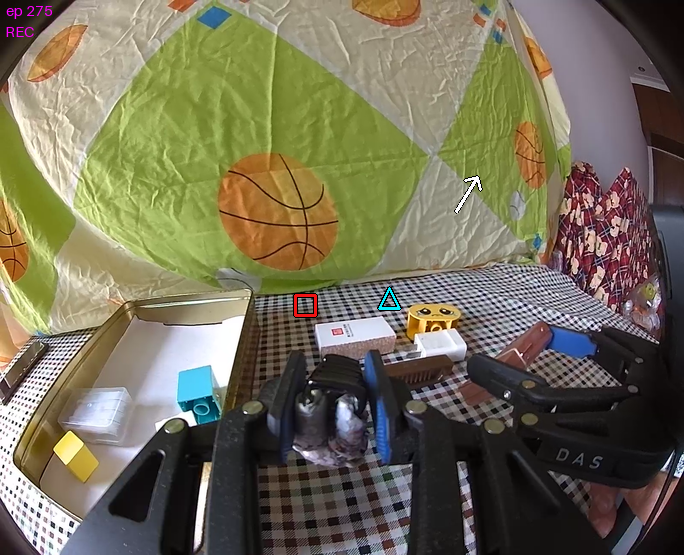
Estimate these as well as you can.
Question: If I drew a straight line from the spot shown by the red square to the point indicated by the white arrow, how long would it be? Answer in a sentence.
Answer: It comes to 0.376 meters.

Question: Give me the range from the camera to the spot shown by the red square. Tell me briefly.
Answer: Maybe 0.369 meters.

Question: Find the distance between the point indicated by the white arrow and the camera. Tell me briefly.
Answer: Roughly 0.388 meters.

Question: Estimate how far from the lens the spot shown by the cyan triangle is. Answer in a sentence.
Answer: It's about 0.382 meters away.

